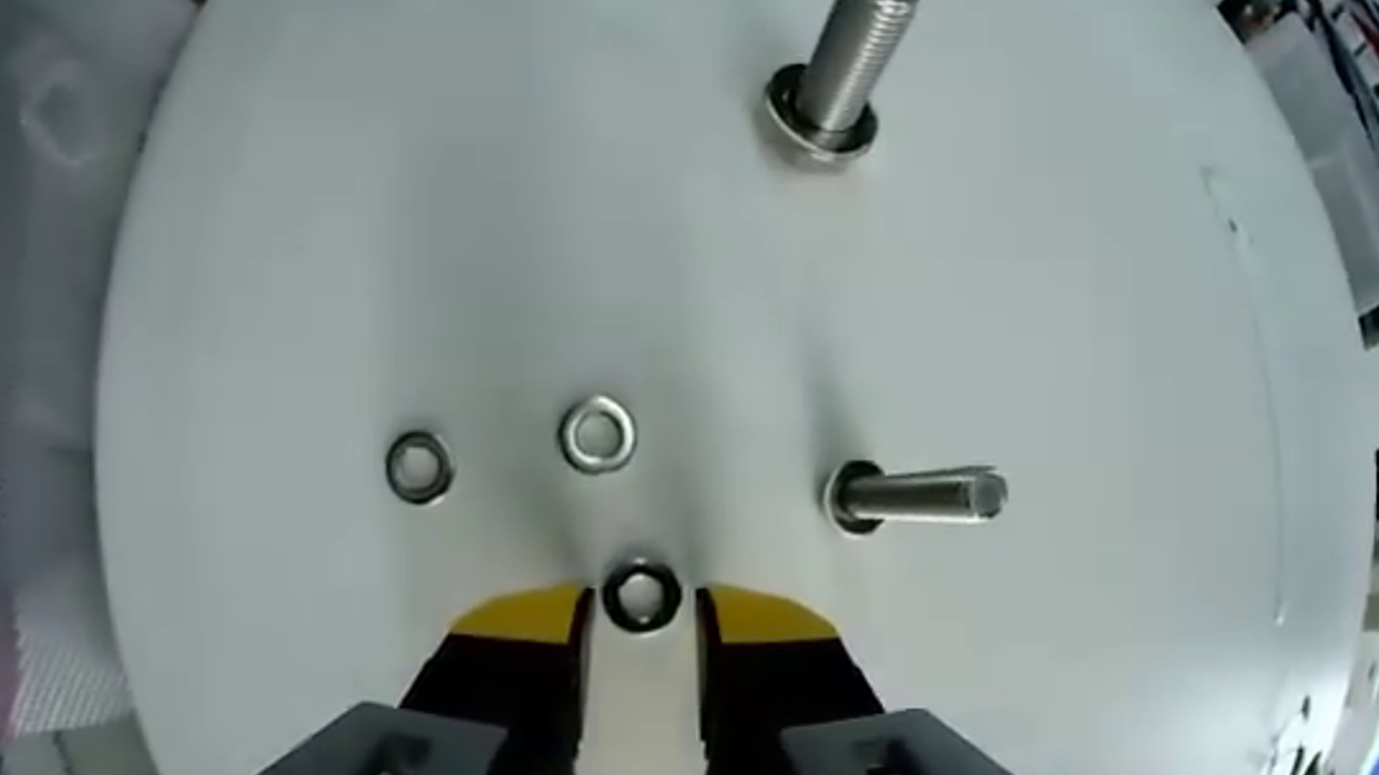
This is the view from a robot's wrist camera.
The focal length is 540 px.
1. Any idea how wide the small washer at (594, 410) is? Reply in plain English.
A grasp on the small washer at (594, 410) requires a jaw opening of about 0.018 metres.
